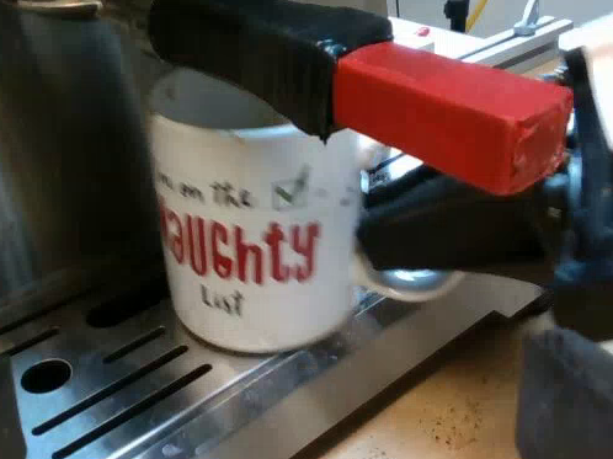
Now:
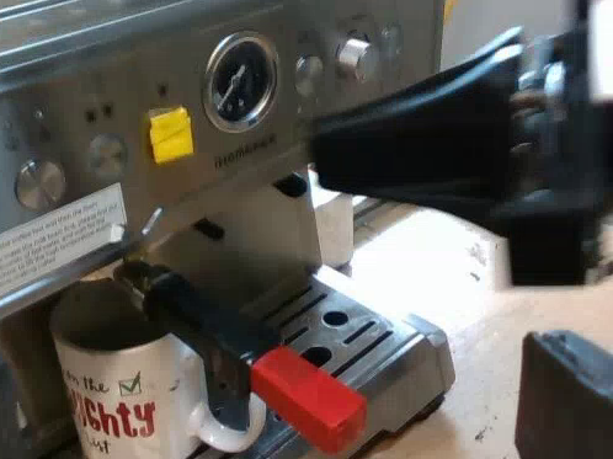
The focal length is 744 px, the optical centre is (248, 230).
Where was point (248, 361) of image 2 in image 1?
[328, 50]
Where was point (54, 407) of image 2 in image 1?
[36, 261]
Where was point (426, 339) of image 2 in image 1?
hidden
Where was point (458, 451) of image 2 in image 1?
hidden
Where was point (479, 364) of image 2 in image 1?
hidden
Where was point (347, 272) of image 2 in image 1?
hidden
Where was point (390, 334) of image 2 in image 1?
hidden
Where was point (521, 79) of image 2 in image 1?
out of view
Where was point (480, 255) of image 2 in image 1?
hidden
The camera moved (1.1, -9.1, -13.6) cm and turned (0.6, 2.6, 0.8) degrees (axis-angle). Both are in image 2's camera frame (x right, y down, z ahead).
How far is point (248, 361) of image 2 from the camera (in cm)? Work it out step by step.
In image 1: (328, 50)
Lens distortion: small
Corrected for the turn = (328, 50) rotated by (-0.6, -2.6, -0.8) degrees = (291, 58)
Disparity in y = 58 - 361 = -303 px
Pixels from centre = 58 - 230 = -172 px
Depth = (focal length × move down - pixels from centre × move ahead) / disparity = (744 × (-9.1) - (-172) × (-13.6)) / (-303) = (-6770.4 - 2339.2) / (-303) = -9109.6 / (-303) = 30.1 cm
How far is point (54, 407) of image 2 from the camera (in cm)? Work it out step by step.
In image 1: (36, 261)
Lens distortion: small
Corrected for the turn = (36, 261) rotated by (-0.6, -2.6, -0.8) degrees = (-1, 273)
Disparity in y = 273 - 407 = -134 px
Pixels from centre = 273 - 230 = 43 px
Depth = (focal length × move down - pixels from centre × move ahead) / disparity = (744 × (-9.1) - 43 × (-13.6)) / (-134) = (-6770.4 - (-584.8)) / (-134) = -6185.6 / (-134) = 46.2 cm
